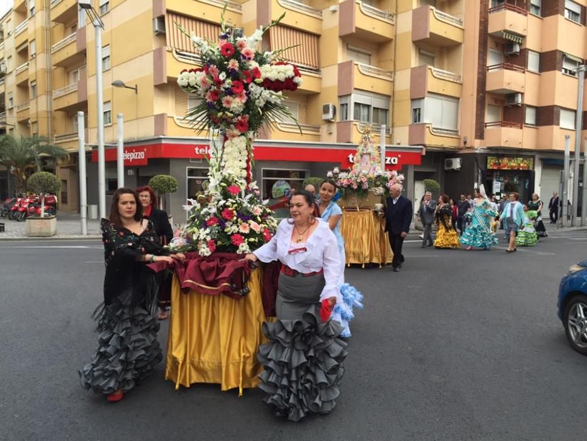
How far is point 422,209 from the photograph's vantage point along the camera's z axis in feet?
49.1

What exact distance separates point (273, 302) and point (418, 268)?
6.92 meters

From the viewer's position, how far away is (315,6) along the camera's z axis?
2639cm

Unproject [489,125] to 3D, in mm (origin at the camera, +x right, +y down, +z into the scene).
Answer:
(11154, -5380, 27562)

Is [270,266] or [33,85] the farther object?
[33,85]

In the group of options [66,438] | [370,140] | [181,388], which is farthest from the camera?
[370,140]

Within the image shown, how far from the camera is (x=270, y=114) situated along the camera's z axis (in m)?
4.77

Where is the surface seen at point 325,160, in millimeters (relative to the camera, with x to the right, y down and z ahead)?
(1592, -2949, 24062)

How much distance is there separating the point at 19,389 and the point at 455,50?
28225 millimetres

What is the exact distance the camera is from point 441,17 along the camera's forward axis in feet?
84.4

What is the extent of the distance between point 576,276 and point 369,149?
642 centimetres

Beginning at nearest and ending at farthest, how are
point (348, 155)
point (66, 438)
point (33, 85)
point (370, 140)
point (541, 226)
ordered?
point (66, 438)
point (370, 140)
point (541, 226)
point (348, 155)
point (33, 85)

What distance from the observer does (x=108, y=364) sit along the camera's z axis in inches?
153

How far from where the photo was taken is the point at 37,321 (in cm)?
617

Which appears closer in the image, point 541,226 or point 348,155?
point 541,226

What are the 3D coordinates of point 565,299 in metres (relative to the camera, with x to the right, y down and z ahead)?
(3.04, 0.88, 5.43)

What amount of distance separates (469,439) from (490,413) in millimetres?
480

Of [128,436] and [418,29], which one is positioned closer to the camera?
[128,436]

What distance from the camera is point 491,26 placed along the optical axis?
2670cm

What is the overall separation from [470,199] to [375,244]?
9844mm

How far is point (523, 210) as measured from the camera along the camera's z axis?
14469mm

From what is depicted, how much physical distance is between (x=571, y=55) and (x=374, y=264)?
1038 inches

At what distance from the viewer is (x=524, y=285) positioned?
880cm
